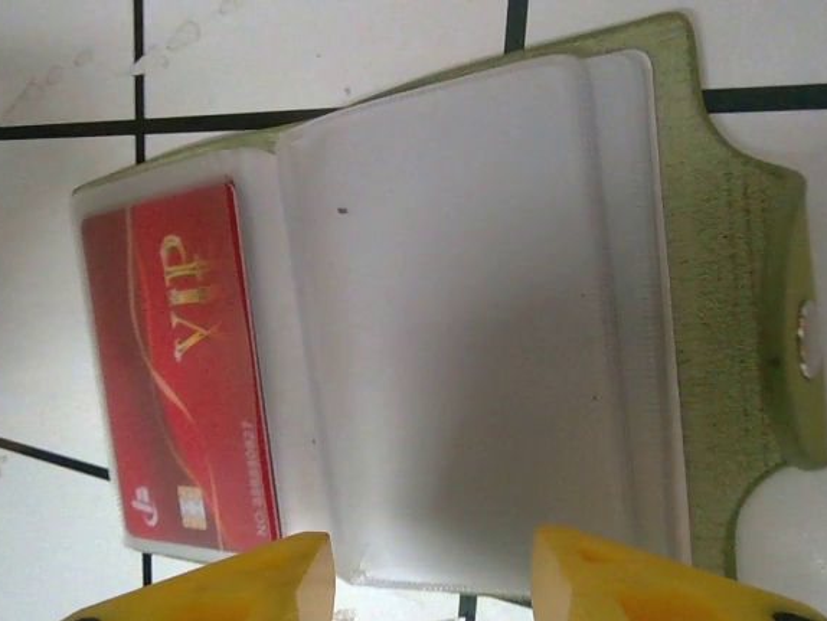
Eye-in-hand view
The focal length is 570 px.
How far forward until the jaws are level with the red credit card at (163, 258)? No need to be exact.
7 centimeters from the fingertips.

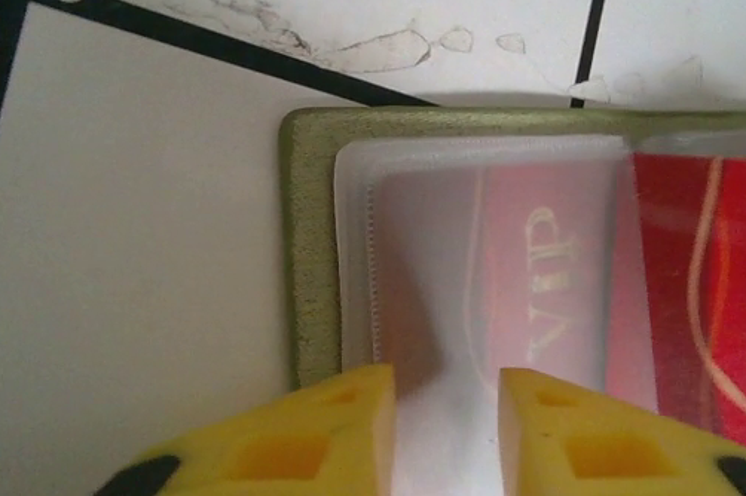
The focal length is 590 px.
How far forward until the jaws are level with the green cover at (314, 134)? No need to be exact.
2 centimeters from the fingertips.

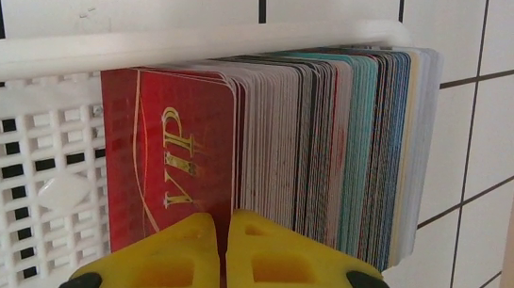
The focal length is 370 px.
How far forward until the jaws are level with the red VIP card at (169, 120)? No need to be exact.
2 centimeters from the fingertips.

